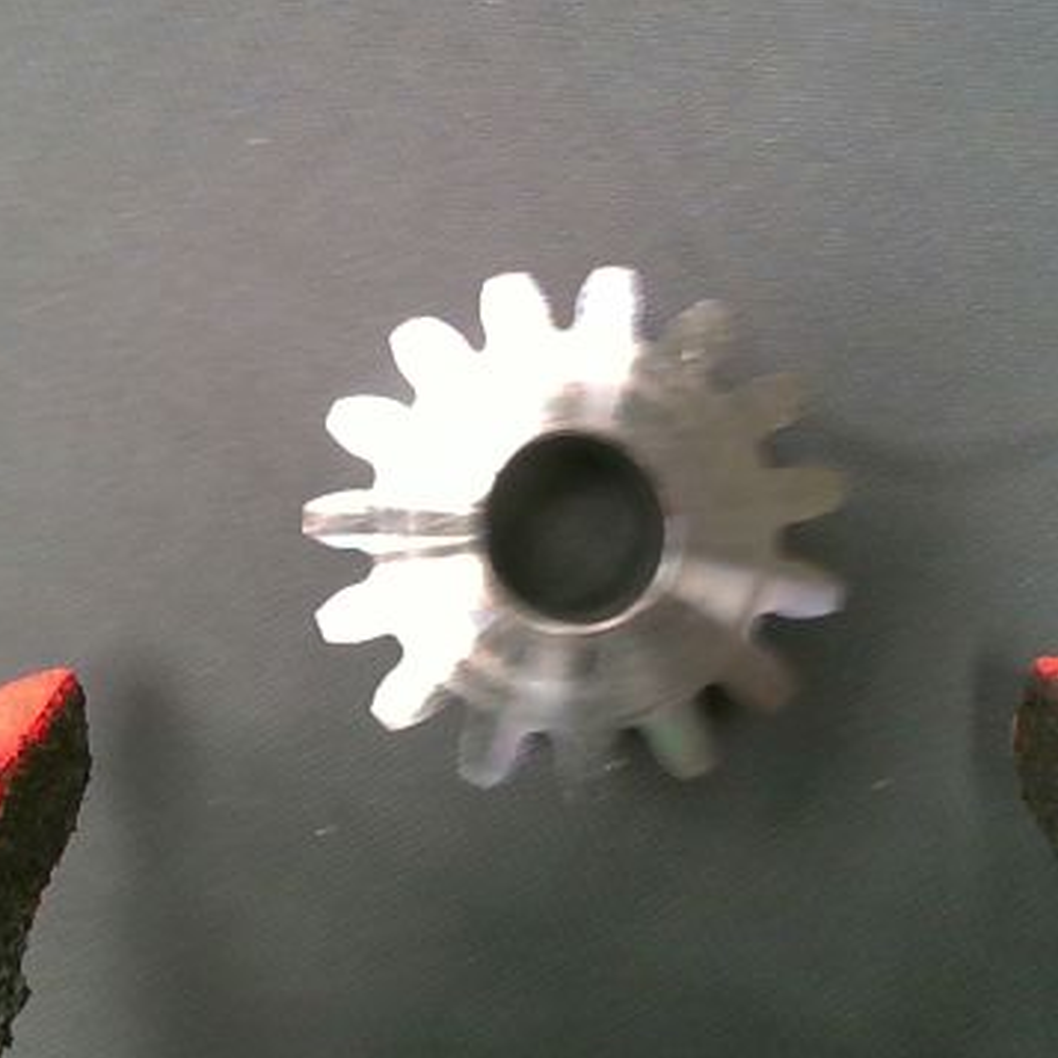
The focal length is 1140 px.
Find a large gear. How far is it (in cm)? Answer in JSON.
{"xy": [573, 517], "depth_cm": 11.0}
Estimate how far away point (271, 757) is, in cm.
11.5
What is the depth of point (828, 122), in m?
0.117
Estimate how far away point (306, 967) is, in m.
0.114
